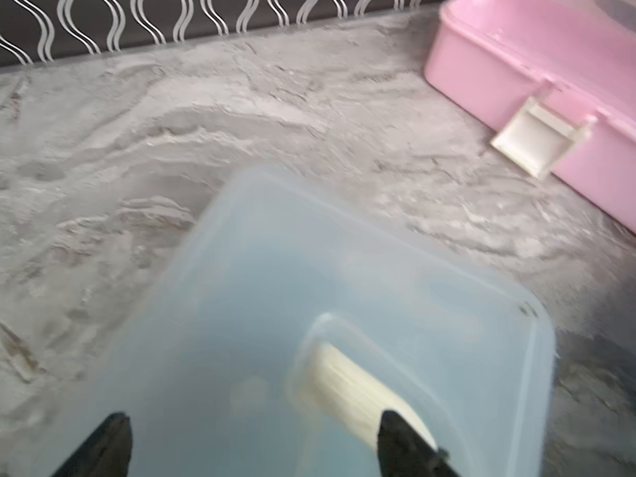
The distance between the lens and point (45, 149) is 27.6 centimetres.
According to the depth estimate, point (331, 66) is 37.0 centimetres from the camera.
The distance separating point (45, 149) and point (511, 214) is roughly 40.4 centimetres.
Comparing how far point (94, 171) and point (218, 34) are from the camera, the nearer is point (94, 171).
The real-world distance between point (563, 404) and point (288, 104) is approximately 29.3 centimetres.
